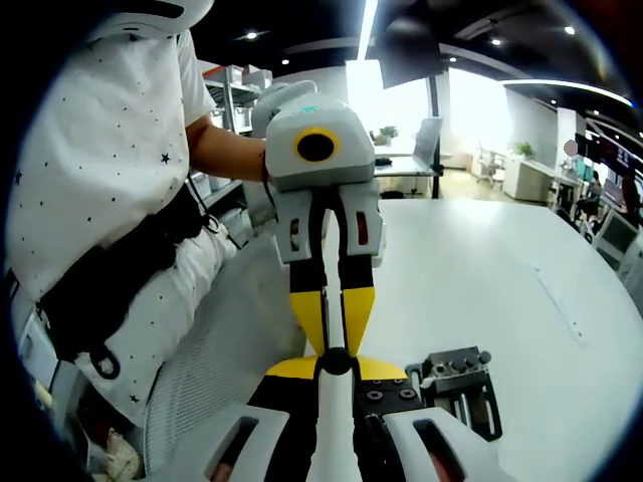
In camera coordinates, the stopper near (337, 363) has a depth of 119 mm.
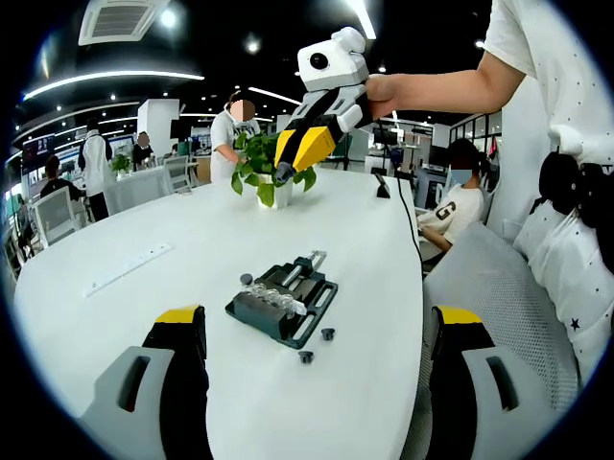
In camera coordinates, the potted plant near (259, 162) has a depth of 669 mm.
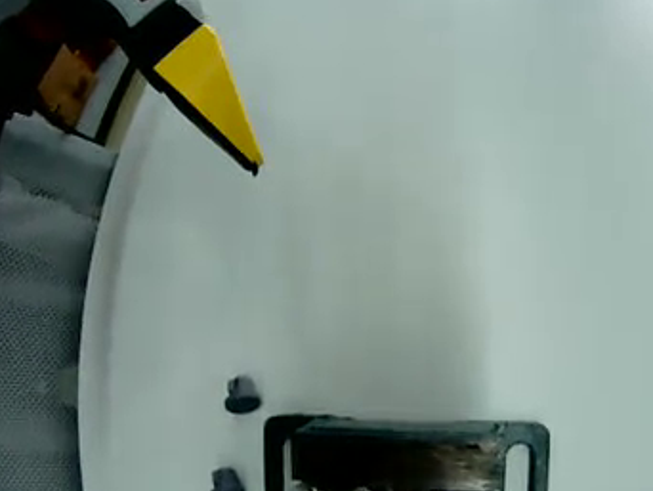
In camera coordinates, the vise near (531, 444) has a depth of 151 mm.
